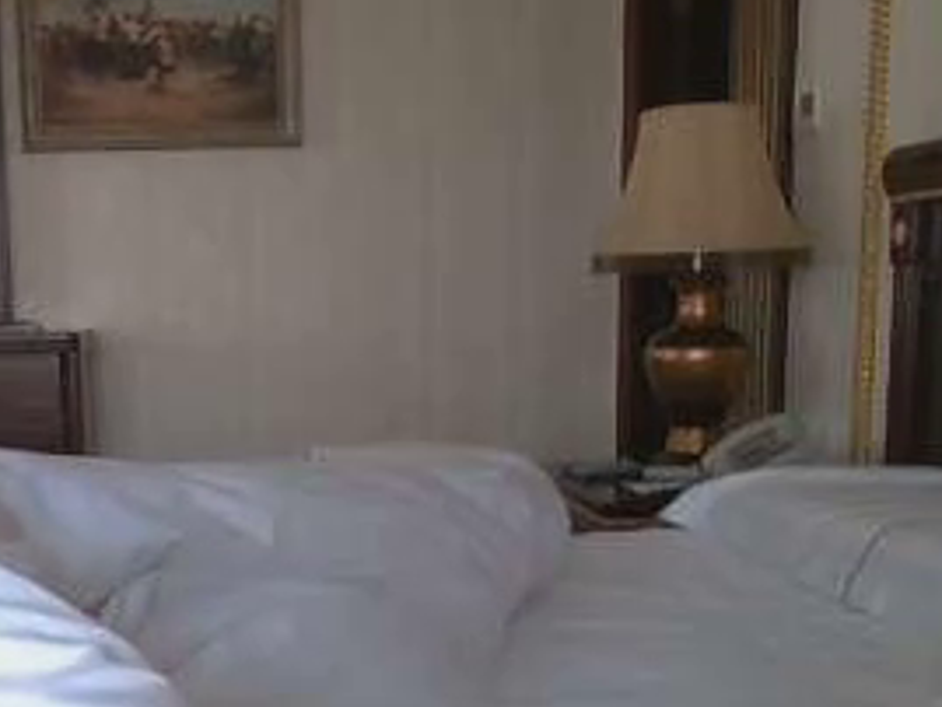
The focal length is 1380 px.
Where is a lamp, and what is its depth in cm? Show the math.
Pixel: (705, 197)
Edges: (655, 395), (749, 105)
Apparent span = sqrt((749 - 655)^2 + (395 - 105)^2) = 305 px
Real span: about 59.4 cm
Distance = focal length * real span / apparent span = 1380 * 59.4 / 305 = 268.8 cm
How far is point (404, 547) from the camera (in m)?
1.006
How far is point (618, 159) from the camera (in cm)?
403.1
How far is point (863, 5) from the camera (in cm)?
254.3
